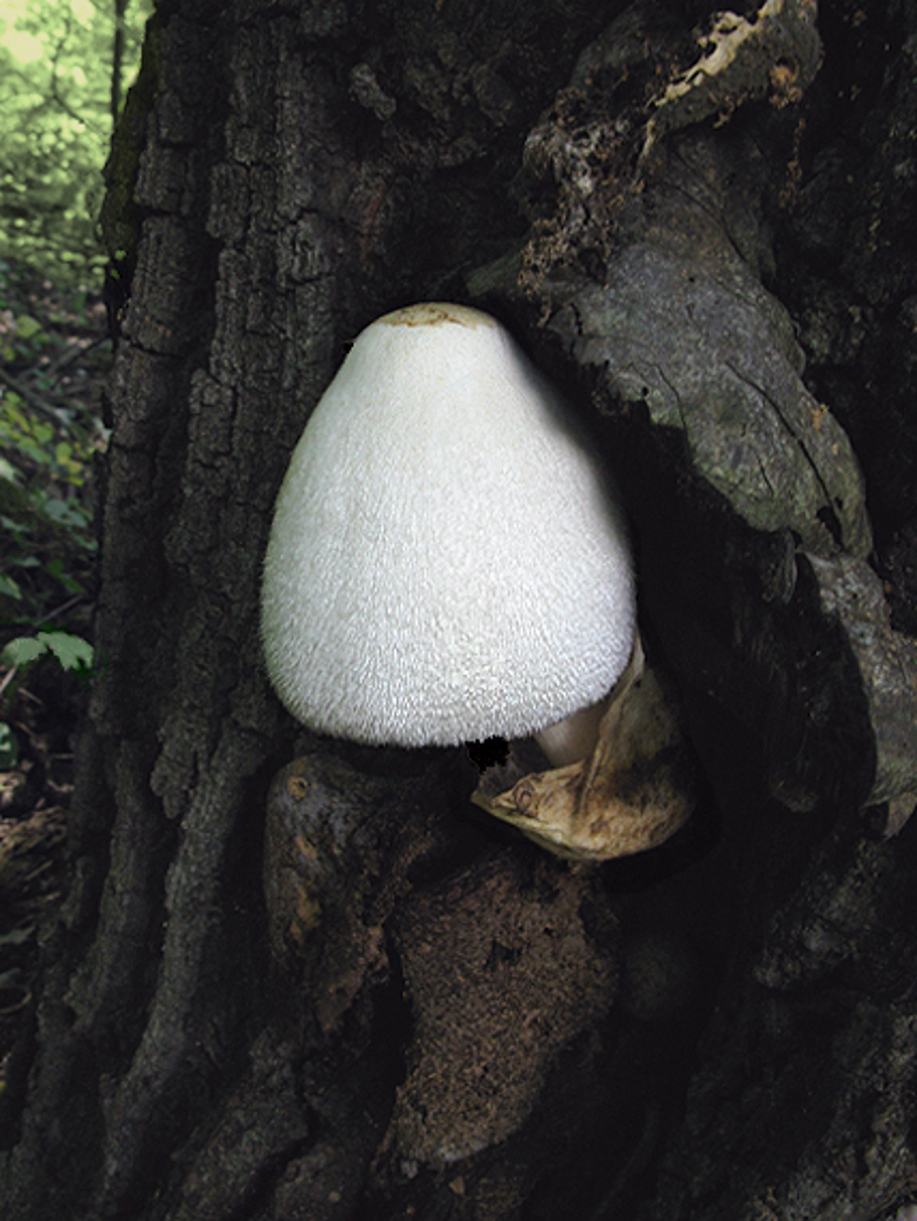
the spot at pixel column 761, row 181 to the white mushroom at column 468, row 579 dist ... 12cm
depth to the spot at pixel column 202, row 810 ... 24cm
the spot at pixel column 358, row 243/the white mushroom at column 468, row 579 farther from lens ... the spot at pixel column 358, row 243
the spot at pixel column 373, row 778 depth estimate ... 23cm
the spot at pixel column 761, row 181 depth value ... 20cm
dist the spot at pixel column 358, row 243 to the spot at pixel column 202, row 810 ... 16cm
